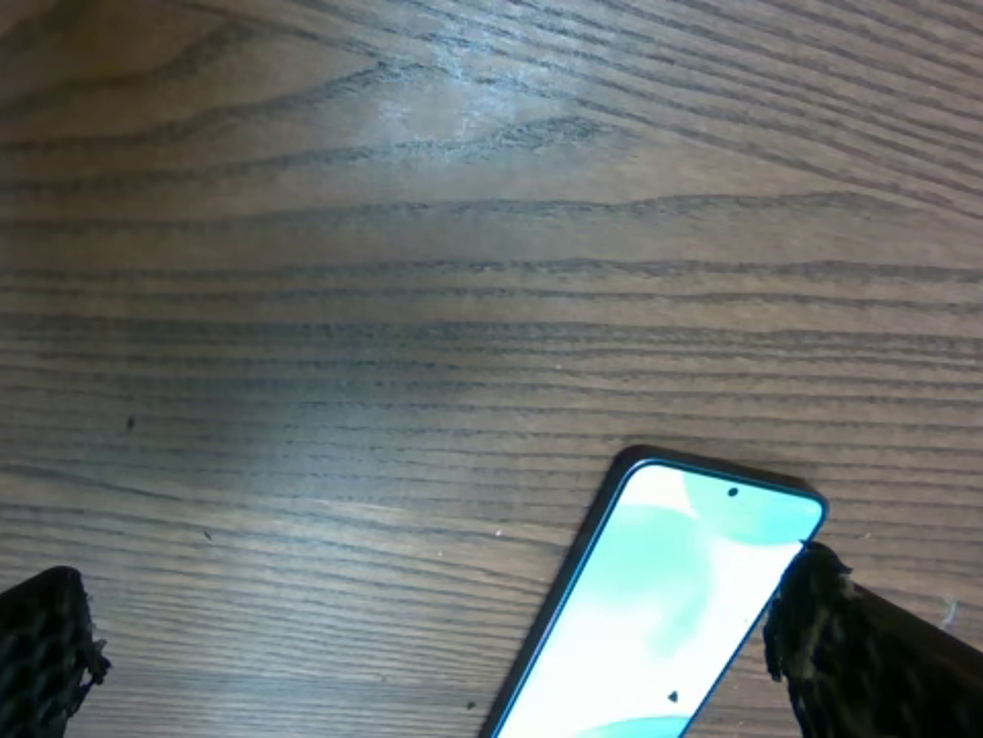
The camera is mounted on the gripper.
side offset from the jaws to the phone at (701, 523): right: 9.2 cm
jaw tips to the phone forward along the tool axis: 9.7 cm
